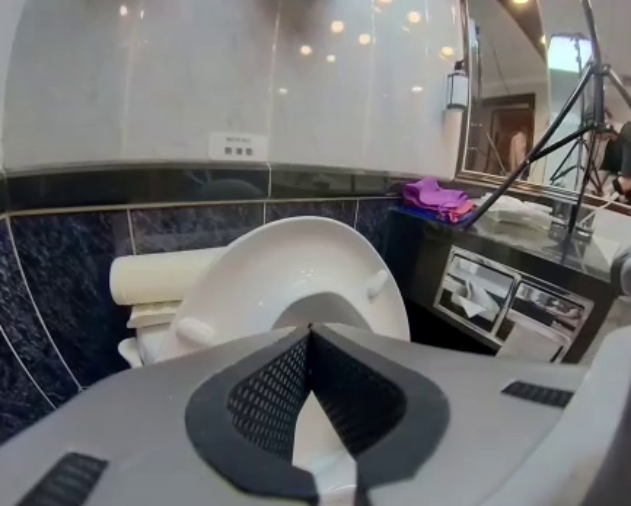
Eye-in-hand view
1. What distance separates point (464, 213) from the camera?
0.499 metres or so.
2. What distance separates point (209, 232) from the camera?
0.356 metres or so.
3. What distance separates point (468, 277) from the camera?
0.430 metres or so.
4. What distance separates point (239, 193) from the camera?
0.354 metres or so.
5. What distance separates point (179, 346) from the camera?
0.178 metres or so.
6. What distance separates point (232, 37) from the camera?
0.233 metres or so.
